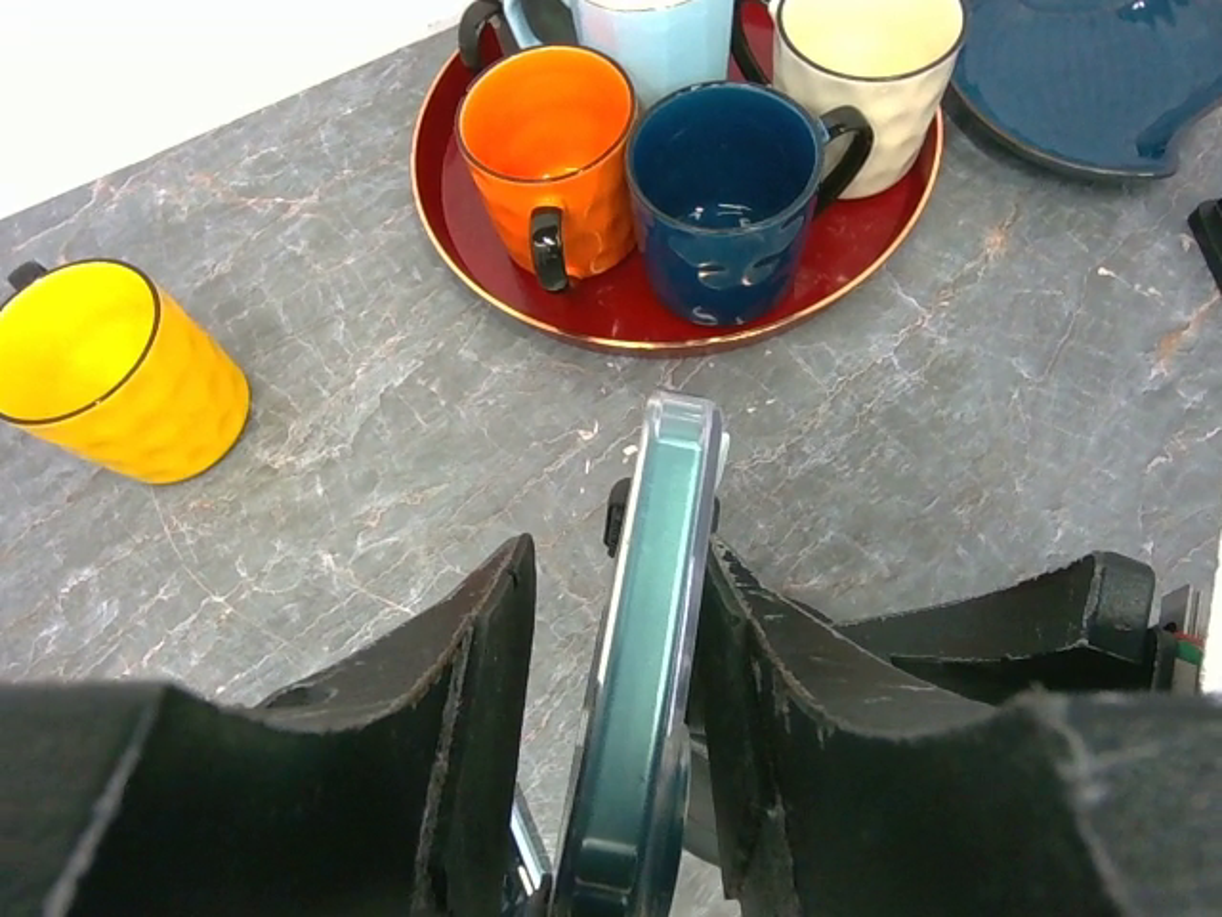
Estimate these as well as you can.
A grasp on the orange mug at pixel (x=556, y=125) requires a jaw opening of about eight centimetres.
The distance from the camera to the light blue mug at pixel (x=659, y=29) is thirty-four centimetres.
Based on the photo, the length of the orange mug at pixel (x=556, y=125) is estimated at eleven centimetres.
The cream mug at pixel (x=869, y=58) appears at a camera distance of thirty-five centimetres.
